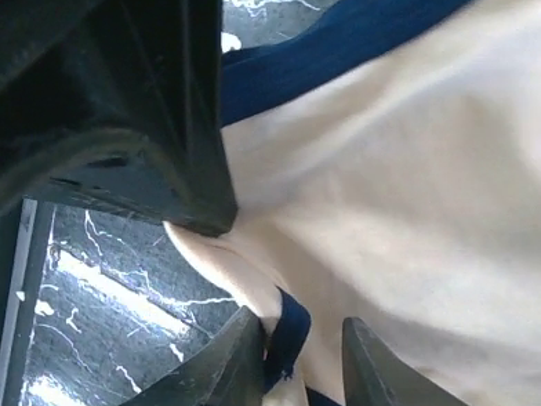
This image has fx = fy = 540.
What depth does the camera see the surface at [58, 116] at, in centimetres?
6.6 centimetres
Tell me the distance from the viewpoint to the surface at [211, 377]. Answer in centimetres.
9.5 centimetres
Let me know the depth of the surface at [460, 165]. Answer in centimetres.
13.9 centimetres
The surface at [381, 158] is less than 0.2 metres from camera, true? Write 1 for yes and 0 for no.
1
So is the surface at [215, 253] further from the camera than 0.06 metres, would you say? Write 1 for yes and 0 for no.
1
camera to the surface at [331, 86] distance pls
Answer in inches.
6.2 inches
